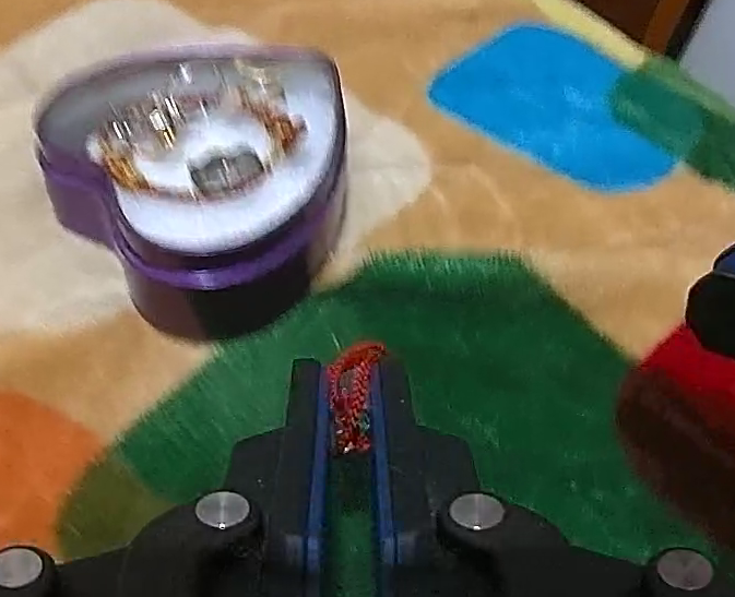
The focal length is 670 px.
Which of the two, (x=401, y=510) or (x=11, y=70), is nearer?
(x=401, y=510)

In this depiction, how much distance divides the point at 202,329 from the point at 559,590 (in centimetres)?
12.7

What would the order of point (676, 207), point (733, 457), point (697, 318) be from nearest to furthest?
point (697, 318), point (733, 457), point (676, 207)

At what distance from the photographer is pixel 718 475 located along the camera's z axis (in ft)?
0.560

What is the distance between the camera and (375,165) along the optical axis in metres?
0.230

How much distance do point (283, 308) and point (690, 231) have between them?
143 millimetres

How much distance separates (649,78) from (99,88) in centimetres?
24.8

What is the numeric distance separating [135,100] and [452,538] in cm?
17.7

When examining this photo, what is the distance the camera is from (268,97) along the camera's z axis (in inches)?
8.24

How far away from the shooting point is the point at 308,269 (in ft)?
0.613

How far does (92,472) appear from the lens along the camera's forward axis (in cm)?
15.3

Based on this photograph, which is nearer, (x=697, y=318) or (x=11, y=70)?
(x=697, y=318)

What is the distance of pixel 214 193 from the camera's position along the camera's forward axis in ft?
0.594

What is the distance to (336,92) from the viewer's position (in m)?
0.205

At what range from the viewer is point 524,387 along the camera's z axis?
0.589ft

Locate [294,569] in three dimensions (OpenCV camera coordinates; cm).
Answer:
(-0.9, 3.4, 7.8)

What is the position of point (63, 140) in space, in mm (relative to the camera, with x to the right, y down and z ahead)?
(-91, -46, 183)

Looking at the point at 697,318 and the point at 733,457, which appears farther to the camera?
the point at 733,457

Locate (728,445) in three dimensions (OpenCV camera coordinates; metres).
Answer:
(0.106, 0.047, 0.176)

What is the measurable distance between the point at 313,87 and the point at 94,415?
120mm

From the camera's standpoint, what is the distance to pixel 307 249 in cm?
18.0

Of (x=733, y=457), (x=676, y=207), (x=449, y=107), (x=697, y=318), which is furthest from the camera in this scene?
(x=449, y=107)

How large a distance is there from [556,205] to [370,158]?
67mm
